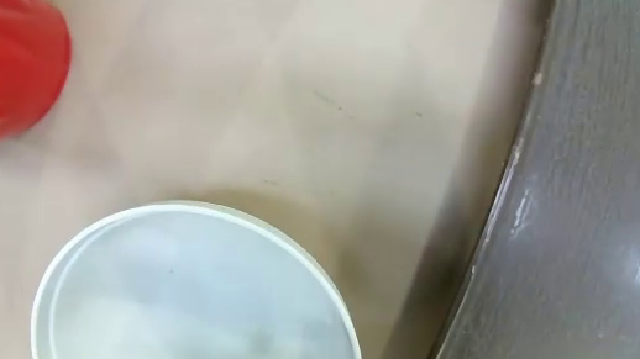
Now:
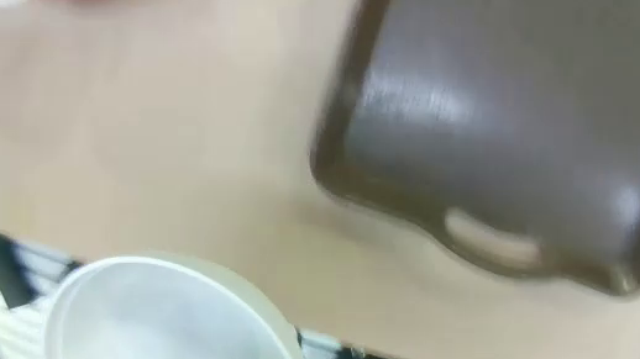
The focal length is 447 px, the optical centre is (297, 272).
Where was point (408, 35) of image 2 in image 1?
[542, 255]
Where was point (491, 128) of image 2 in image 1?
out of view
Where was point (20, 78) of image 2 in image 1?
out of view
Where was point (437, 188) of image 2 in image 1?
out of view
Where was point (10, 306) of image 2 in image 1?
out of view
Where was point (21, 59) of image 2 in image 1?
out of view
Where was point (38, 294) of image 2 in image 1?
out of view
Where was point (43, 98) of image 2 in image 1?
out of view
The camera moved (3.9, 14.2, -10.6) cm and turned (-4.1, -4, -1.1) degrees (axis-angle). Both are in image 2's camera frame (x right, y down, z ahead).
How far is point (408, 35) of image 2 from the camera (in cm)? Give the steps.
In image 1: (542, 255)
Lens distortion: too large to triangulate
Depth by eye ≈ 26.3 cm
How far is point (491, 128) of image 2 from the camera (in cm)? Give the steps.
In image 1: out of view, so can't triangulate
Depth by eye ≈ 28.0 cm
